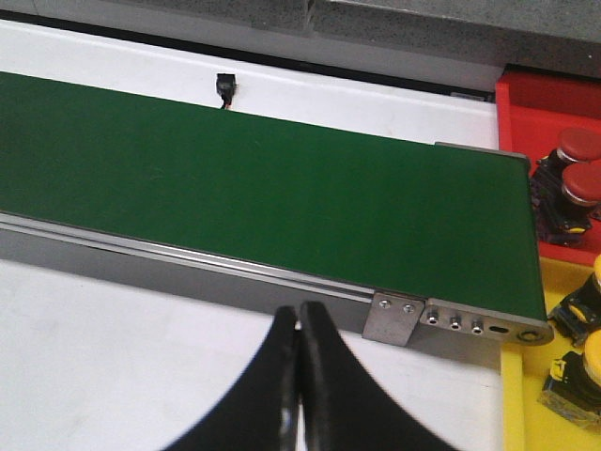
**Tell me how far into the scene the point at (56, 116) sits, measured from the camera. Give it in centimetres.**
40 centimetres

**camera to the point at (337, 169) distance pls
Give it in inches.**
15 inches

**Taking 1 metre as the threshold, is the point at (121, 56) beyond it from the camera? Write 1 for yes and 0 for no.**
0

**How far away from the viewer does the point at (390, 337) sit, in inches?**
14 inches

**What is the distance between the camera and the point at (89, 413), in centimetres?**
32 centimetres

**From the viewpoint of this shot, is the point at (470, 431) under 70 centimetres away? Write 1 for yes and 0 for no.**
1

